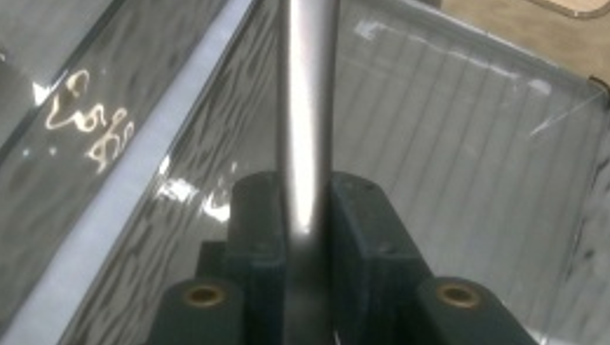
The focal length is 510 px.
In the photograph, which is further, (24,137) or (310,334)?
(24,137)

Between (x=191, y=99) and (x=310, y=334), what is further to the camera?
(x=191, y=99)

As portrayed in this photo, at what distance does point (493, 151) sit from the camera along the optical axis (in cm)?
23.8

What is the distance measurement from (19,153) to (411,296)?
4.78 inches

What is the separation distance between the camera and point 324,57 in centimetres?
8.9

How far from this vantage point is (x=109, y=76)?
0.557ft

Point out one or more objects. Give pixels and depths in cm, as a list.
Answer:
- metal utensil (306, 73): 8.8 cm

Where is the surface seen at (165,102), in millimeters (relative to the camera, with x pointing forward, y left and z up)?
(226, 63, 32)

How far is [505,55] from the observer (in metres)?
0.252

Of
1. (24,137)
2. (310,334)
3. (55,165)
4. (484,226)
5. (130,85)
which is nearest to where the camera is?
(310,334)

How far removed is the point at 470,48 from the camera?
252 mm

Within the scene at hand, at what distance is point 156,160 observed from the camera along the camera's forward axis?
0.218m

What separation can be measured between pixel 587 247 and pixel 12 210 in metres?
0.216

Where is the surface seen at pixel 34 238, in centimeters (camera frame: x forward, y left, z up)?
(17.4, 9.7, -2.4)

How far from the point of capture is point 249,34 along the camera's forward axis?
0.535 feet

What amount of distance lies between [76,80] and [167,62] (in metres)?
0.063

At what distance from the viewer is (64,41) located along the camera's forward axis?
0.748ft

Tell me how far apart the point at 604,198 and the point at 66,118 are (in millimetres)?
211
